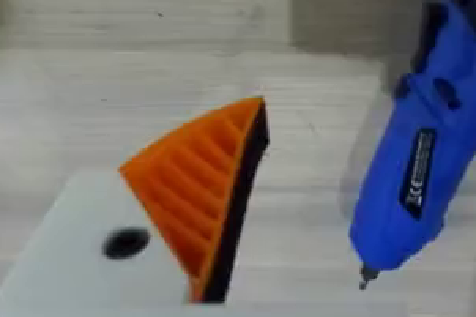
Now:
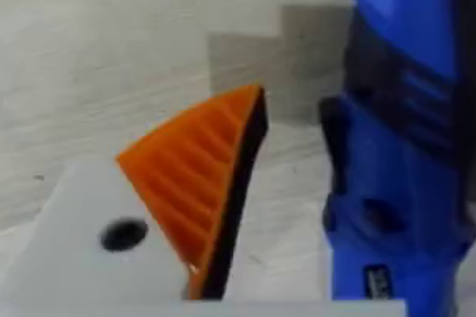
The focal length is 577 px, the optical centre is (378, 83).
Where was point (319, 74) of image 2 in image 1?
out of view
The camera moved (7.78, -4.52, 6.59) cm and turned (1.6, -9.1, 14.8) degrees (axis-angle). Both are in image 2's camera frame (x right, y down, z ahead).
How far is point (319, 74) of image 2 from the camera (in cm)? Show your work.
In image 1: out of view, so can't triangulate
Depth by eye ≈ 22.4 cm
